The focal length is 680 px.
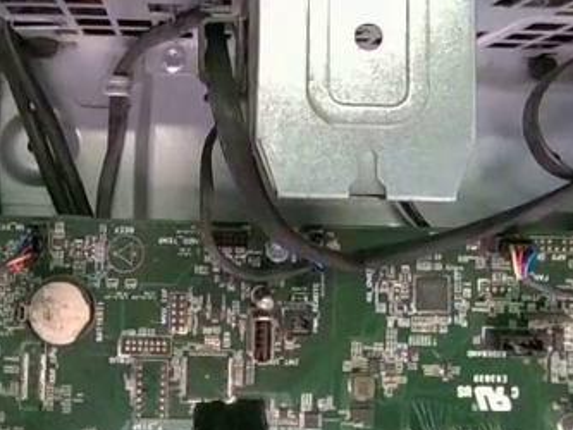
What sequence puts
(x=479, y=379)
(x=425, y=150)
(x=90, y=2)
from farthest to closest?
(x=479, y=379)
(x=90, y=2)
(x=425, y=150)

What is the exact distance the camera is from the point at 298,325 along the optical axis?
0.234m

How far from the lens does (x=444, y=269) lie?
0.243 metres

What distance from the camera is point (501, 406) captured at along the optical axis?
24.7cm

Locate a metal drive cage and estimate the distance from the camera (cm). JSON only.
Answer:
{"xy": [363, 14], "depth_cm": 15.1}

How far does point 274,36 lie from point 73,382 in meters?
0.139

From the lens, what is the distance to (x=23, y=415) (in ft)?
0.730

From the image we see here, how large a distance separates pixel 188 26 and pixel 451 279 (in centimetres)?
12.3

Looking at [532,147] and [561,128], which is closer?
[532,147]

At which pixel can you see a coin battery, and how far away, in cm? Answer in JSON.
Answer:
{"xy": [59, 312], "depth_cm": 21.7}

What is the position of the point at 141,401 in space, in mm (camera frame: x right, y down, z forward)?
(-48, 62, 228)

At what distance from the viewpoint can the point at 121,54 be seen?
0.237m

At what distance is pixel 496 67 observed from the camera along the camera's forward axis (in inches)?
10.19

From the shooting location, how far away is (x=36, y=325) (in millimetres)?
216

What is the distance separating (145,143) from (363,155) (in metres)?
0.111

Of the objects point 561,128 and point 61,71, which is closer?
point 61,71

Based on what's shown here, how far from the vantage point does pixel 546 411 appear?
24.9 cm

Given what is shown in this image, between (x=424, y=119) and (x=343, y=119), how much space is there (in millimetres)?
18

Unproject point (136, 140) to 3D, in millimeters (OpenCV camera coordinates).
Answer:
(-54, -27, 240)
